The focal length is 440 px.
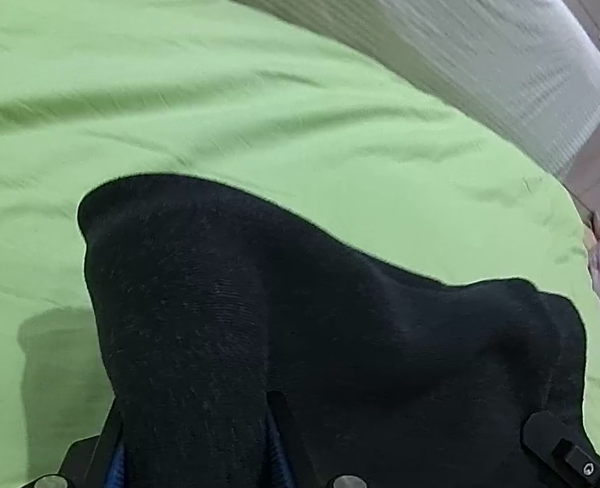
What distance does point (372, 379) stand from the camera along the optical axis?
5.58 inches

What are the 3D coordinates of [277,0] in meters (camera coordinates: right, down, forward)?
(-0.011, -0.282, 0.457)

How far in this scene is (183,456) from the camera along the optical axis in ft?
0.29

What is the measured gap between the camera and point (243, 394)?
0.10 m

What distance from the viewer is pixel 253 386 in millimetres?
105

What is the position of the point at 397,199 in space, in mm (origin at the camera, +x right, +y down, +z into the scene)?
(91, -42, 402)

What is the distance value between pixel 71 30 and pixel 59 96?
9.4 centimetres

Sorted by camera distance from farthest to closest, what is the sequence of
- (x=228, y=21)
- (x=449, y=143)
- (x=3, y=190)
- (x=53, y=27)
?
(x=449, y=143)
(x=228, y=21)
(x=53, y=27)
(x=3, y=190)

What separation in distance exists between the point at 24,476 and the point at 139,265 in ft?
0.34

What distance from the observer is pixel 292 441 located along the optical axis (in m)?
0.09

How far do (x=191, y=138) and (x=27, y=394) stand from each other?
202 mm

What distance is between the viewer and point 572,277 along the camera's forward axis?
59.6 cm

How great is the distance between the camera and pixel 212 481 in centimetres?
9.2

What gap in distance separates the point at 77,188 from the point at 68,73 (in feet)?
0.35

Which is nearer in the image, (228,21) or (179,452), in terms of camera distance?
(179,452)

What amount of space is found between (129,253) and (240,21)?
0.39m

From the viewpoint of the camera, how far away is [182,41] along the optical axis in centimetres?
35.2

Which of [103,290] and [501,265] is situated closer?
[103,290]

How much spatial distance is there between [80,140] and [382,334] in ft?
0.67

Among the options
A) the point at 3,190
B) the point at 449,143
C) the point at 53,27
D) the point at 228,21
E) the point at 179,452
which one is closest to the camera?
the point at 179,452

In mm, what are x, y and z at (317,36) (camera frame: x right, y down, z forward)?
(31, -248, 489)

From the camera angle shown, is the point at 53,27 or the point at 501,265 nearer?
the point at 53,27

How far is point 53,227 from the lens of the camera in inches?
7.68
